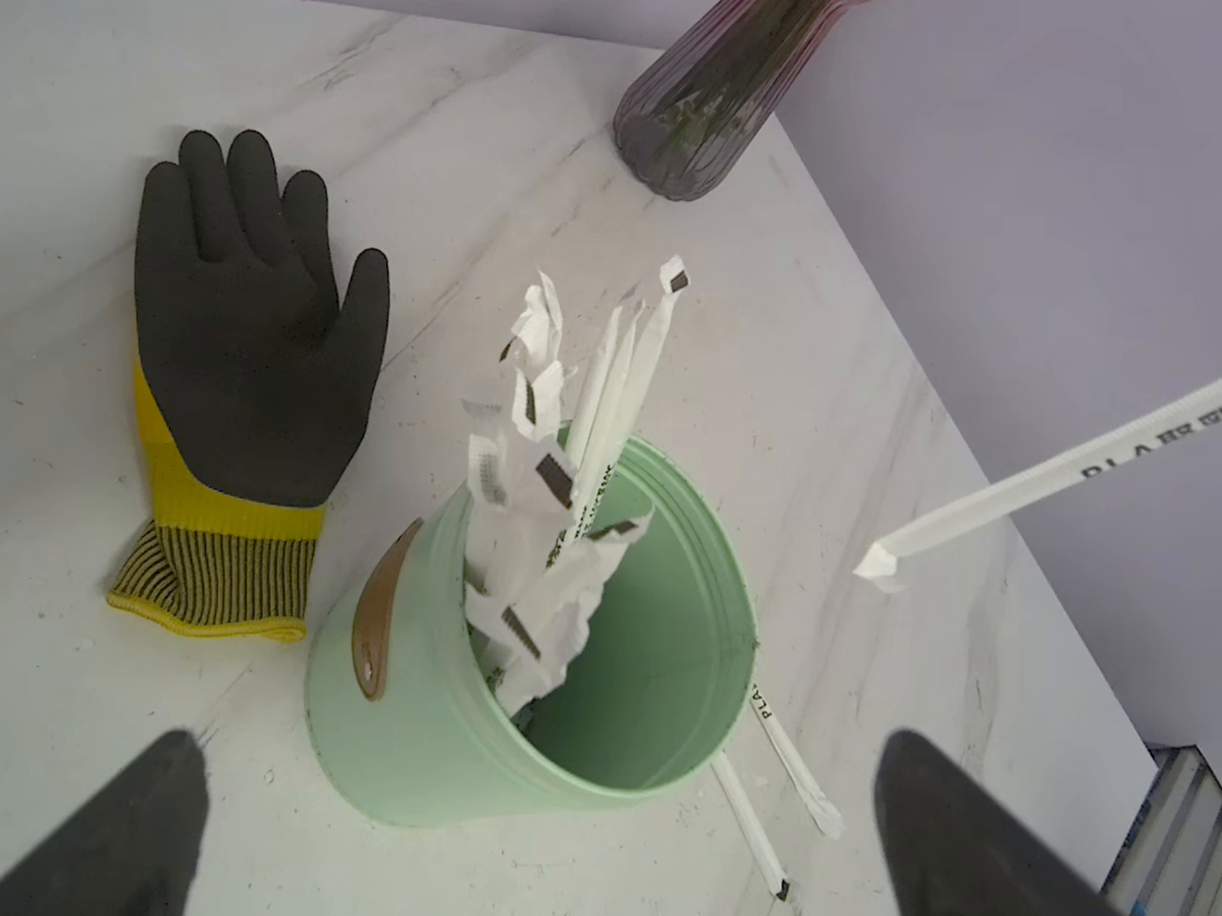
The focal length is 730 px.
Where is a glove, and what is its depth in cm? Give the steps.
Position in the image: (259, 360)
Edge pixels: (233, 634), (272, 154)
Size in the image = √((272 - 233)² + (634 - 154)²) = 482 px
Actual size ≈ 22.6 cm
Depth = focal length · actual size / size in the image = 730 · 22.6 / 482 = 34.2 cm
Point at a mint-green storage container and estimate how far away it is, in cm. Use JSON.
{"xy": [427, 754], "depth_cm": 22.0}
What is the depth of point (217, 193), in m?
0.365
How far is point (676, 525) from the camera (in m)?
0.260
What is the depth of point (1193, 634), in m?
0.616
